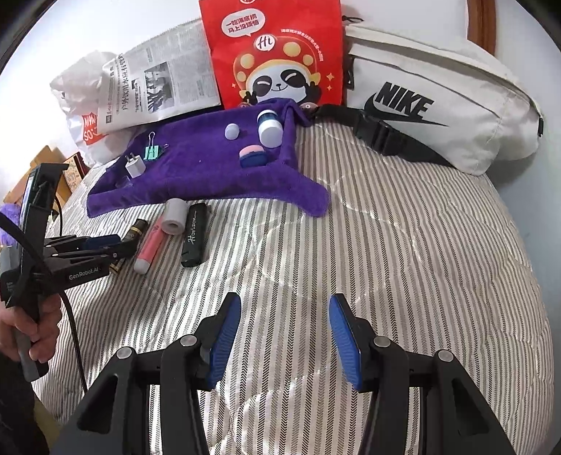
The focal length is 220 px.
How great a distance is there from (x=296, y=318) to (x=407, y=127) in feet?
1.006

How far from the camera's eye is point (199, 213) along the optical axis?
0.780ft

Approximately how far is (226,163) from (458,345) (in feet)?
1.123

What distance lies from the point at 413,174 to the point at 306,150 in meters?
0.154

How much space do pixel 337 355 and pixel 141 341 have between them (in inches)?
6.76

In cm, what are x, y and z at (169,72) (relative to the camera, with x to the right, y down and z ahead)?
(-21.9, -31.0, 32.0)

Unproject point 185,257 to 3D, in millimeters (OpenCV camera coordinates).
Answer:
(-92, 28, 202)

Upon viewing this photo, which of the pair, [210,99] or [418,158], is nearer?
[418,158]

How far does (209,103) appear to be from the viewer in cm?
37.5

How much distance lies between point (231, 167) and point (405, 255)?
0.238m

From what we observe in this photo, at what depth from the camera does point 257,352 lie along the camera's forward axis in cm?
14.7

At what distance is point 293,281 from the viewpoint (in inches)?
7.18

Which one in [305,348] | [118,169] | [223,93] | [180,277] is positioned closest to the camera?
[305,348]

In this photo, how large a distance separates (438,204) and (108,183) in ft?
1.626

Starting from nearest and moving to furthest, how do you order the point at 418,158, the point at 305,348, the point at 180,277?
the point at 305,348, the point at 180,277, the point at 418,158

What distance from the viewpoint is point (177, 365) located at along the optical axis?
2.30 inches

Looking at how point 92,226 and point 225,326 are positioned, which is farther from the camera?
point 92,226

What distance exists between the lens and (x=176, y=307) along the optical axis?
17.8cm

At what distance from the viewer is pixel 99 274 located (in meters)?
0.149

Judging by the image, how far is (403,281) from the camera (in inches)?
6.59

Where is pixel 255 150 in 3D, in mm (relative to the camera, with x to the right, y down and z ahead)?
(-32, -102, 280)

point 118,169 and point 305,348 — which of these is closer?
point 305,348

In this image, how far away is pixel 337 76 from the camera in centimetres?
31.1
